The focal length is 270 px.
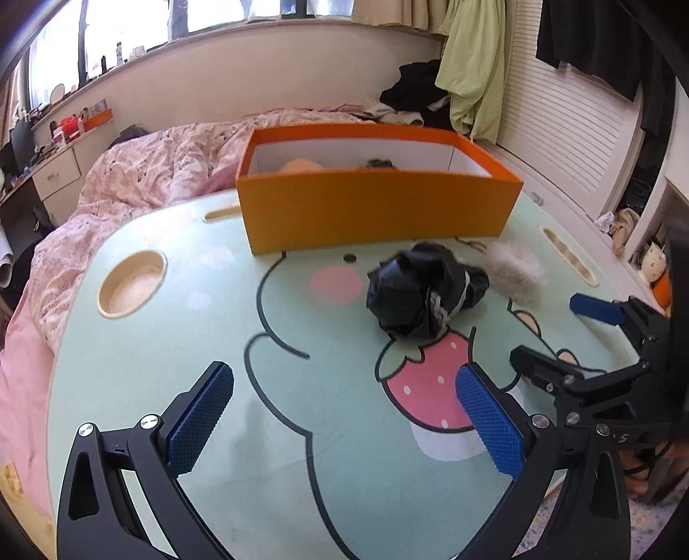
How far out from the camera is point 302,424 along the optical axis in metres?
0.123

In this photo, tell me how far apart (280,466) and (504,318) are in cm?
17.6

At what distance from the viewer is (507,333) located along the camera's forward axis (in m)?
0.162

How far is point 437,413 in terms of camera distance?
129 mm

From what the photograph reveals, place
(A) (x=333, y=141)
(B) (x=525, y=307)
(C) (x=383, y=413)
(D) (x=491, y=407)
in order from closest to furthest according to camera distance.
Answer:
(D) (x=491, y=407), (C) (x=383, y=413), (B) (x=525, y=307), (A) (x=333, y=141)

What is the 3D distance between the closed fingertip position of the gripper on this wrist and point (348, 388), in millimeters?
18

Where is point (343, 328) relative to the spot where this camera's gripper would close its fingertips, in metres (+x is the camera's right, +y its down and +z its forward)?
(0.001, -0.013, 0.033)

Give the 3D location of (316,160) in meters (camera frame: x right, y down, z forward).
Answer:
(-0.028, -0.147, 0.267)

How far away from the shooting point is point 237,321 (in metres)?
0.163

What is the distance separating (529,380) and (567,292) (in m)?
0.121

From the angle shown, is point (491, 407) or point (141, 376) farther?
point (141, 376)

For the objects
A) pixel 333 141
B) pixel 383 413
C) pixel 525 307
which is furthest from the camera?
pixel 333 141

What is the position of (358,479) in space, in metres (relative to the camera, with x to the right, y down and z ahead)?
(0.008, 0.090, 0.106)

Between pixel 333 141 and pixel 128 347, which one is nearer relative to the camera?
pixel 128 347

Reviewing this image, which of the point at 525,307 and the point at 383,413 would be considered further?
the point at 525,307

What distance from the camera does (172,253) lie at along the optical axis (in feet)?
0.670

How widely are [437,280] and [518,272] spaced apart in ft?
0.299

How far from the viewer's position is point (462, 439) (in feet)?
0.387

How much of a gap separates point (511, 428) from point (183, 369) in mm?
168

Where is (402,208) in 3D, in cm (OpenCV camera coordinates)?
(4.7, -6.5, 19.4)

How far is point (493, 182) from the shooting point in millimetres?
180

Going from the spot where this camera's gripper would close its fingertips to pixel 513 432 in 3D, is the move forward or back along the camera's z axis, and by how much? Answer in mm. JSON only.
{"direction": "back", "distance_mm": 66}

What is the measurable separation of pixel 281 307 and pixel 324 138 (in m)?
0.194

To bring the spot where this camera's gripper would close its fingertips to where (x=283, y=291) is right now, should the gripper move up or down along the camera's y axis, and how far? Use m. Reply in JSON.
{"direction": "up", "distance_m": 0.036}

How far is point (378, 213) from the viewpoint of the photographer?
0.639 ft

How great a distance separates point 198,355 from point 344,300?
103 mm

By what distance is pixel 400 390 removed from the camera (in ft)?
0.453
